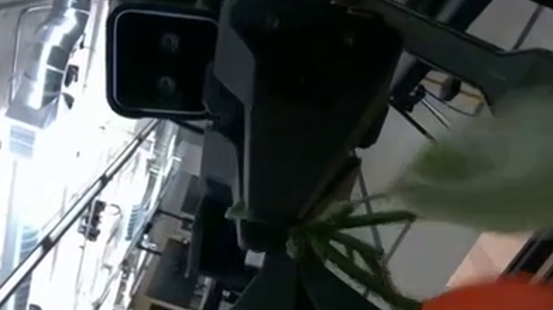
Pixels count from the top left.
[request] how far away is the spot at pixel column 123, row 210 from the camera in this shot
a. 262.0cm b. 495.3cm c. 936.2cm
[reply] b
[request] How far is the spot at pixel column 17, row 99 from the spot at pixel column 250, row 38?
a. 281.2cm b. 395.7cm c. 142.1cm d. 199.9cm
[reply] b
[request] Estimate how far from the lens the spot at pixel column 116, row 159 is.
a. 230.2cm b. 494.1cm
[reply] b
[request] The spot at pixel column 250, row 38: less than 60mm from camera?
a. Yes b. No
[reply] b
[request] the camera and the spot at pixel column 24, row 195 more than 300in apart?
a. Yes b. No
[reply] b
